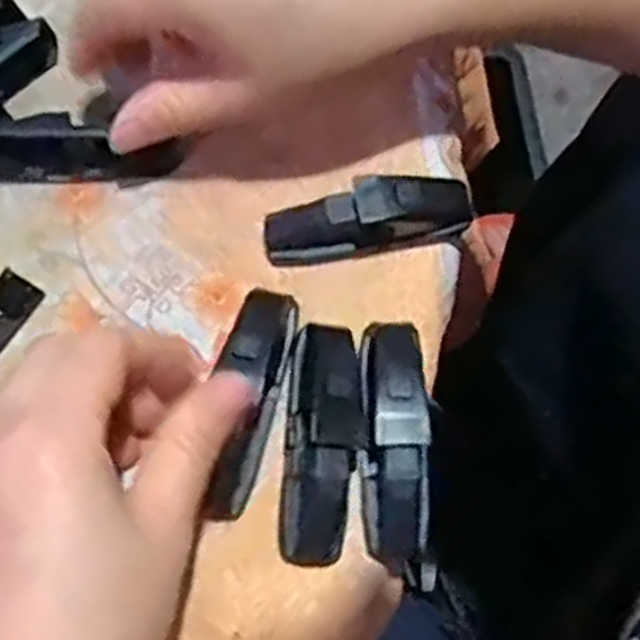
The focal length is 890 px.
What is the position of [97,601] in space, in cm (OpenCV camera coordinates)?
(-5.5, 6.9, 23.6)

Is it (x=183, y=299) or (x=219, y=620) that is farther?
(x=183, y=299)

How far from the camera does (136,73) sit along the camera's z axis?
1.142 feet

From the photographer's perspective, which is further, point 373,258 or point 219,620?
point 373,258

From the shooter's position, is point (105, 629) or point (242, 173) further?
point (242, 173)

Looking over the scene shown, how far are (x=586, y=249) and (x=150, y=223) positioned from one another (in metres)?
0.22

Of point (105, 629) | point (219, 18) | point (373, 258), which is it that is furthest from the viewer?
point (373, 258)

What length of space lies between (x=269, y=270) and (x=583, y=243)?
0.19 m

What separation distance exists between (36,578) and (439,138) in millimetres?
204

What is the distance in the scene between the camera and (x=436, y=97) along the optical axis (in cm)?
34.3

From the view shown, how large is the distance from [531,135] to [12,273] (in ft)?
1.96

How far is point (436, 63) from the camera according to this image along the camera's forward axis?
343 mm

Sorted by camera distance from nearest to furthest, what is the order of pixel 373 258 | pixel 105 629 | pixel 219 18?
pixel 105 629 < pixel 219 18 < pixel 373 258

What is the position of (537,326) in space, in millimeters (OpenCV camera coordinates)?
(121, 3, 497)

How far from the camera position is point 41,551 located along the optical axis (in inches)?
9.25

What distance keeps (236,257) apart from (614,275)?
0.676 feet

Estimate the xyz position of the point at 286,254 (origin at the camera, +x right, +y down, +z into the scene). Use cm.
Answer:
(-1.2, -2.4, 32.6)

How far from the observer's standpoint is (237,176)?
1.111 ft

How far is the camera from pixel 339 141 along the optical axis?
1.097 feet

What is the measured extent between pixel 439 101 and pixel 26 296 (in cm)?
17.1

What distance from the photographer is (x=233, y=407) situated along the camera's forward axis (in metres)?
0.27

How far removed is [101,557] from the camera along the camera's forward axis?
240mm

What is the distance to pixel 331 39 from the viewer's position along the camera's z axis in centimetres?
27.5
